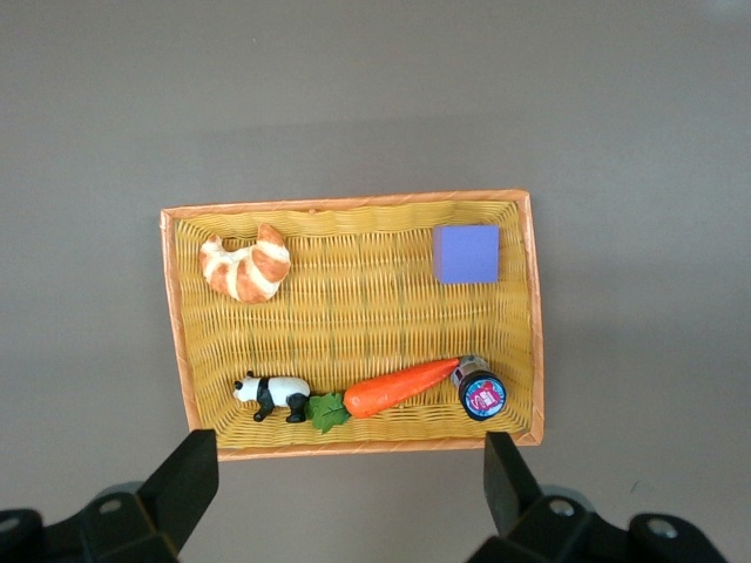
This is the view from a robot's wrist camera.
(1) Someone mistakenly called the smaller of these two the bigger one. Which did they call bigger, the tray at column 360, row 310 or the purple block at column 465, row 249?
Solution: the purple block
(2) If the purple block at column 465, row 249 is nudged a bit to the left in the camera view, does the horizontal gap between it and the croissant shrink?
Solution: yes
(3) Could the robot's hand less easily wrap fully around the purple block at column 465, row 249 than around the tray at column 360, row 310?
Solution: no
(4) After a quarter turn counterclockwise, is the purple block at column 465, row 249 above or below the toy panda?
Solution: above
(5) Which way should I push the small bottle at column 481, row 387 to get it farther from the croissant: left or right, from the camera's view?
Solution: right
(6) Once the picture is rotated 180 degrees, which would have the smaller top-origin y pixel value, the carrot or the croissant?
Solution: the carrot
